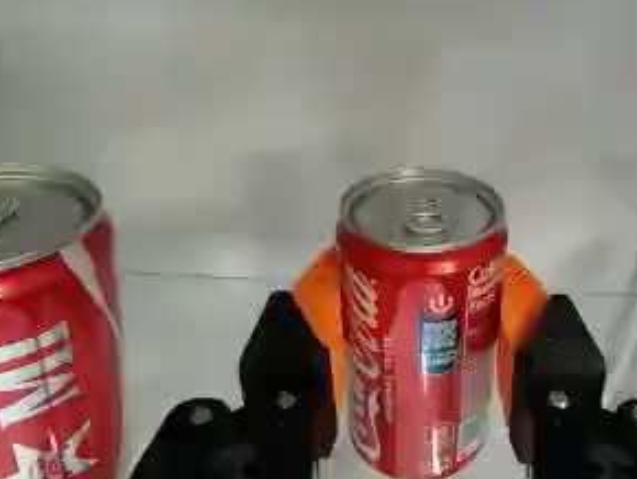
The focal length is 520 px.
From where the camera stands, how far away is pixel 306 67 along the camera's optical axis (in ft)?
0.861

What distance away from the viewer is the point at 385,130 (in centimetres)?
27.7

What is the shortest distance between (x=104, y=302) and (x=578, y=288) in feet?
0.926

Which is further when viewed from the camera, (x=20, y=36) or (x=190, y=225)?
(x=190, y=225)

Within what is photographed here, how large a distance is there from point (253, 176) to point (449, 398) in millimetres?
185

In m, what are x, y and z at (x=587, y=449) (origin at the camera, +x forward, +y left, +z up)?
(0.110, -0.059, -0.046)

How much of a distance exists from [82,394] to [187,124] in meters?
0.154

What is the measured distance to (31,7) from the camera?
0.256 metres

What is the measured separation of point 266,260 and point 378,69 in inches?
5.11

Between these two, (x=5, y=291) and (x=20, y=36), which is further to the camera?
(x=20, y=36)

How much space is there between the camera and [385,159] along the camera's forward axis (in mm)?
286

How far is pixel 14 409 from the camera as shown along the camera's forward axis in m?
0.154

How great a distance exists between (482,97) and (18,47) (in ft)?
0.731

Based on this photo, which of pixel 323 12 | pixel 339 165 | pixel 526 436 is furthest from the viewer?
pixel 339 165

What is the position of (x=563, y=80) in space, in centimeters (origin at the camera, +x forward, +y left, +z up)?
(25.6, -13.1, 8.5)

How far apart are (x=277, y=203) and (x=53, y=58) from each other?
0.125 m

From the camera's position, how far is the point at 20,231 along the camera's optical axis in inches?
5.84

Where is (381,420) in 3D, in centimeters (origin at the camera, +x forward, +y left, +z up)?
(14.8, -1.8, -4.9)

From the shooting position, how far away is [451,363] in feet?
0.441

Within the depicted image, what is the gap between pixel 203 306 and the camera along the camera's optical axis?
1.102 feet

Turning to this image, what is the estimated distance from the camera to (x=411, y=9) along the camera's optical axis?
244mm

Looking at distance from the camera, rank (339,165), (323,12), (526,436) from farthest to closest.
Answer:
(339,165) > (323,12) > (526,436)
